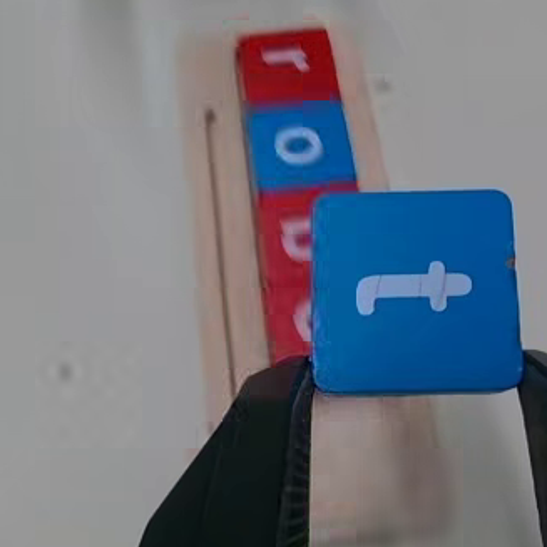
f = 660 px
How wide is the red block at pixel (283, 67), so I know how far to open the claw?
A) 11.0 centimetres
B) 3.2 centimetres
C) 5.9 centimetres
D) 20.5 centimetres
B
